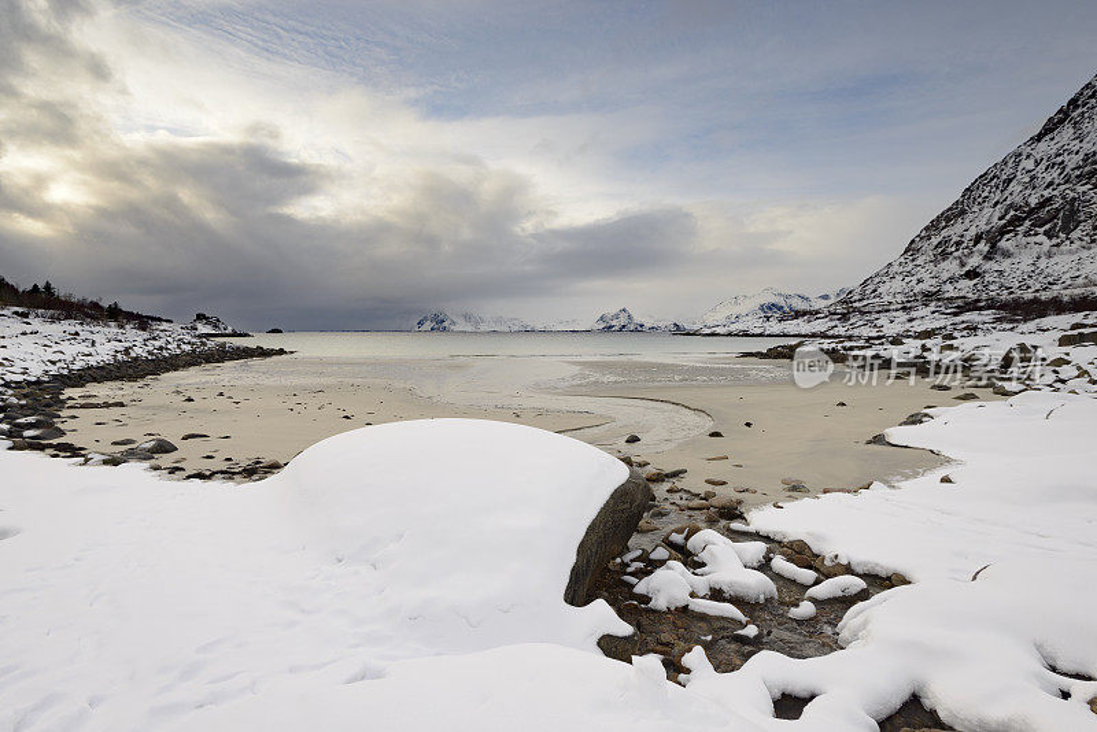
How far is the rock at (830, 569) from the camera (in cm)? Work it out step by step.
Endpoints: (813, 561), (850, 573)
Physical size ≈ 39.4 cm
Size in pixels = √((850 - 813)² + (573 - 561)²) = 39 px
Focal length ≈ 450 px
Distance from the camera = focal length × physical size / size in pixels = 450 × 39.4 / 39 = 454.6 cm
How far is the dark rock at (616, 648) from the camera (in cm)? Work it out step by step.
Endpoints: (597, 646), (640, 647)
Physical size ≈ 31.7 cm
Size in pixels = √((640 - 597)² + (647 - 646)²) = 43 px
Distance from the camera = focal length × physical size / size in pixels = 450 × 31.7 / 43 = 331.7 cm
